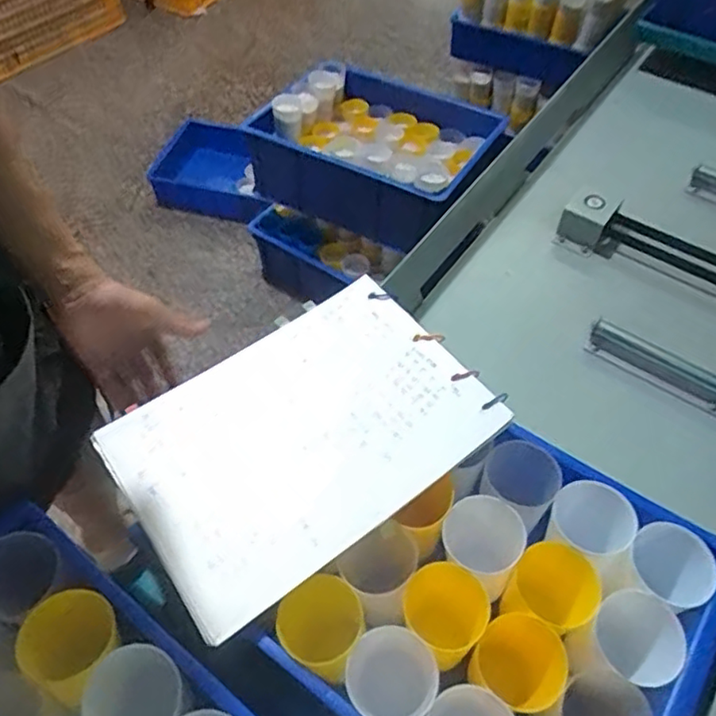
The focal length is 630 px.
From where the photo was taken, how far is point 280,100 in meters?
1.25

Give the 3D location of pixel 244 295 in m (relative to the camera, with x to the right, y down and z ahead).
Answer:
(-0.279, -0.152, 1.529)

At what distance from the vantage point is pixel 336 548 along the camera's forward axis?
47.1 centimetres

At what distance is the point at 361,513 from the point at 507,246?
55.2cm

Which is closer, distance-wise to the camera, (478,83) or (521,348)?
(521,348)

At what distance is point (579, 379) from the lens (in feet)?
2.65

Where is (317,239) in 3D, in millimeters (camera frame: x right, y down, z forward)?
(-87, -259, 1364)

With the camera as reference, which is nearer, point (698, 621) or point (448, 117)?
point (698, 621)

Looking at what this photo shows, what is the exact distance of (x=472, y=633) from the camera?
462mm

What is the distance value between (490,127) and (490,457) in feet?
3.00

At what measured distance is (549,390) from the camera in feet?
2.82

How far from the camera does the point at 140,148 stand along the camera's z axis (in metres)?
1.80

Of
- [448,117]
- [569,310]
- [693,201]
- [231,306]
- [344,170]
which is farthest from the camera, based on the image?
[231,306]

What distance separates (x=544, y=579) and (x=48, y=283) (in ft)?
1.53

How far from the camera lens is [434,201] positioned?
1.08 m

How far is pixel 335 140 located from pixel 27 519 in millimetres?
988

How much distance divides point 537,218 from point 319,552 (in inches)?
24.81

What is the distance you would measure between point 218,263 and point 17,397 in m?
1.15

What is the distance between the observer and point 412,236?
112.8 centimetres

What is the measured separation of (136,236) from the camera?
166.9 centimetres

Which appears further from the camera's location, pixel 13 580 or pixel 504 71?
pixel 504 71

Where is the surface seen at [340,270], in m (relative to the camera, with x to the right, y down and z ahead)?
(-0.037, -0.191, 1.361)

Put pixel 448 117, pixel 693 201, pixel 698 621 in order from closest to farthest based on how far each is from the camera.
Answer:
pixel 698 621 → pixel 693 201 → pixel 448 117
